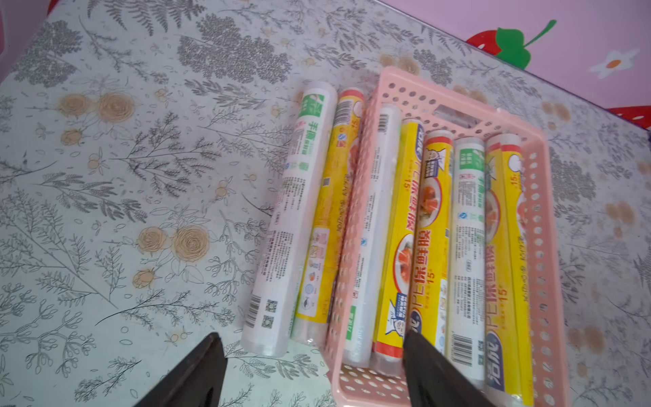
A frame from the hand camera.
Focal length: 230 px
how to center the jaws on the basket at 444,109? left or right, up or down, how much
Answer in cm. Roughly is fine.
right 17, up 6
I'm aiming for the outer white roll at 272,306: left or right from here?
left
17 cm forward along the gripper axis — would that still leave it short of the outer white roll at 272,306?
No.
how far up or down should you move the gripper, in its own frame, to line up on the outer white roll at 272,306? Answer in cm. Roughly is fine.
down 9
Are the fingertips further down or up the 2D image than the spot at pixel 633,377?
Up.
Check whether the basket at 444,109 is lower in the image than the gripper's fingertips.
No.
